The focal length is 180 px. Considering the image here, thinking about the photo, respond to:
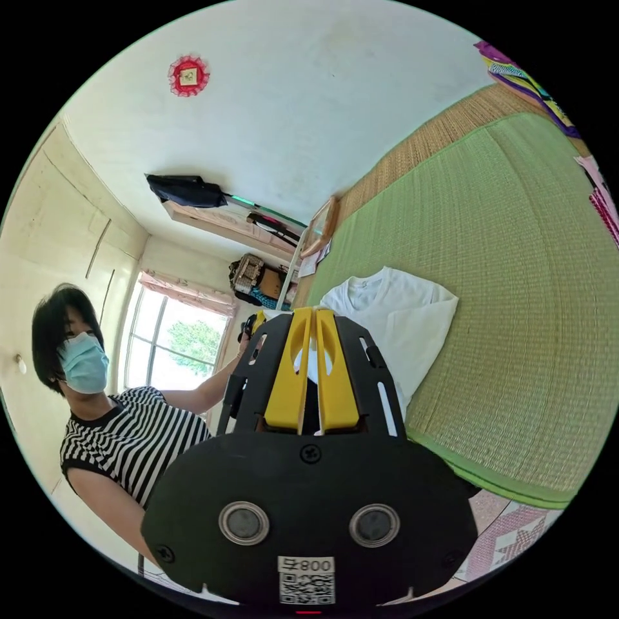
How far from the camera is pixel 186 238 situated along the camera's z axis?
8.285ft

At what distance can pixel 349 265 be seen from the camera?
0.752m

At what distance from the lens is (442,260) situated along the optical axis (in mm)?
336

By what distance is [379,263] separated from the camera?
1.822 ft

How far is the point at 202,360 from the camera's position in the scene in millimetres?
3134

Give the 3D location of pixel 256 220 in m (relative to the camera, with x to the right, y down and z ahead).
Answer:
(-0.501, -0.855, 1.480)

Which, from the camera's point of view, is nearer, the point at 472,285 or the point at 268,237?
the point at 472,285

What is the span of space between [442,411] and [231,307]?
3.338 metres

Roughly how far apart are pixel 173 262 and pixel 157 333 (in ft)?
4.647

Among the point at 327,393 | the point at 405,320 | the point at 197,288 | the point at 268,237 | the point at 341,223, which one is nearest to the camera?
the point at 327,393

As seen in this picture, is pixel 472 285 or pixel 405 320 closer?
pixel 472 285

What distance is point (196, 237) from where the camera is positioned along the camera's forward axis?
2.416 meters

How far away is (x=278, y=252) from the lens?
242.2 cm

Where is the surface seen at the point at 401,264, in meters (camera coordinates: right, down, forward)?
(0.251, -0.142, 0.459)

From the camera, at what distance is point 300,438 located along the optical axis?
49mm

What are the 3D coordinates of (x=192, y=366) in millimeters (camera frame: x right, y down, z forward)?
(-2380, 1032, 3067)

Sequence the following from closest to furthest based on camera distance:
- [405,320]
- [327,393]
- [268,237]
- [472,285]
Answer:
[327,393] < [472,285] < [405,320] < [268,237]

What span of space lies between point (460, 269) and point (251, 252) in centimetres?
266.6

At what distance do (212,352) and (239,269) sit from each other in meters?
1.798

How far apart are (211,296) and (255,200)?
7.096ft

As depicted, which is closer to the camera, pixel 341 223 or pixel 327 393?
pixel 327 393

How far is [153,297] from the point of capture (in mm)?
2741

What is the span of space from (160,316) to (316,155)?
372.9 cm
